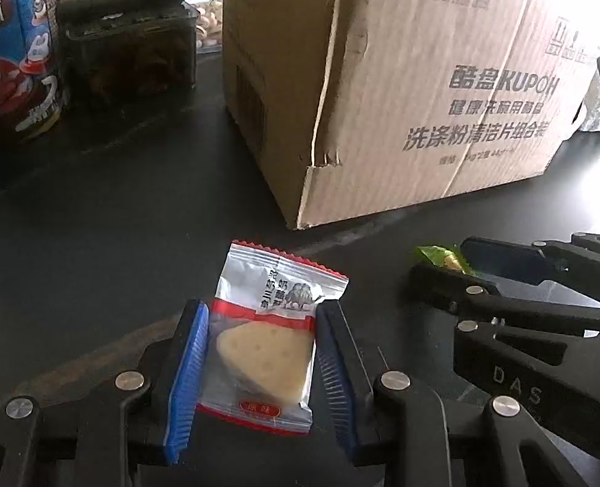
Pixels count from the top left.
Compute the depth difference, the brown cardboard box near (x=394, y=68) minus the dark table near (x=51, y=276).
-1.0 inches
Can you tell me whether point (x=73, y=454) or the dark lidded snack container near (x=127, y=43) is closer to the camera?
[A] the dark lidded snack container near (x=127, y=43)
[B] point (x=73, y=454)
[B]
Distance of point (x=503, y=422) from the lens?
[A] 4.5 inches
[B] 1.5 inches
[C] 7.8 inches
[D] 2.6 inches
[D]
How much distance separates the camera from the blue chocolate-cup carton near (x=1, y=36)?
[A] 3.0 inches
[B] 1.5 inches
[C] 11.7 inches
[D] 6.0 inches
[D]
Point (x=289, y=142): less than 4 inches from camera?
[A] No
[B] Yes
[A]
